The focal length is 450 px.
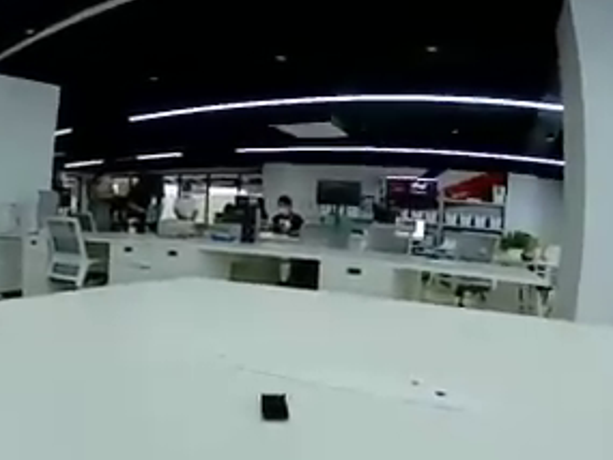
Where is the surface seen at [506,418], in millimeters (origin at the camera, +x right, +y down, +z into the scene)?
(173, 151, 333)

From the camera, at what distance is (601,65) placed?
210.3 cm

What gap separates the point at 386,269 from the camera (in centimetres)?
235.0

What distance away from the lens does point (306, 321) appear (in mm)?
689

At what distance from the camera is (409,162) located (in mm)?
5210

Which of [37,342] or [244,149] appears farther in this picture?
[244,149]

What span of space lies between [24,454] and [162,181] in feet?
16.005

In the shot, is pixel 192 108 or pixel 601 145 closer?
pixel 601 145

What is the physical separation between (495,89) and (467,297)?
7.217ft

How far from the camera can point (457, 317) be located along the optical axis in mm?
801

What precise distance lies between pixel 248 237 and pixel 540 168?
3.671m

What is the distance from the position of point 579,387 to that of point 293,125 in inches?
185.95

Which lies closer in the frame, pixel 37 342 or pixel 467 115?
pixel 37 342

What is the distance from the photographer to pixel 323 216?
4822 mm

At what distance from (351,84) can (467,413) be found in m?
4.834

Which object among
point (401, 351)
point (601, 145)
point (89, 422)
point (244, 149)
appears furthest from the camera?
point (244, 149)

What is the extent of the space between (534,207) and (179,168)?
4.161 metres

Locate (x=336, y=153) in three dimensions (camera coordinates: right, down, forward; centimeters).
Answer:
(35.2, -88.4, 520.1)

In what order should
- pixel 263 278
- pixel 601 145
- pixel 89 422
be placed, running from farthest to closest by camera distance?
pixel 263 278 → pixel 601 145 → pixel 89 422

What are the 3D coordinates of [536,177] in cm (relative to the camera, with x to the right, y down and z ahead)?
(276.7, -71.2, 497.5)

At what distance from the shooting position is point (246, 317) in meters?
0.688

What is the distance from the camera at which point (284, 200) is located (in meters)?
4.944

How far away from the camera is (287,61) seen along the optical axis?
14.681ft
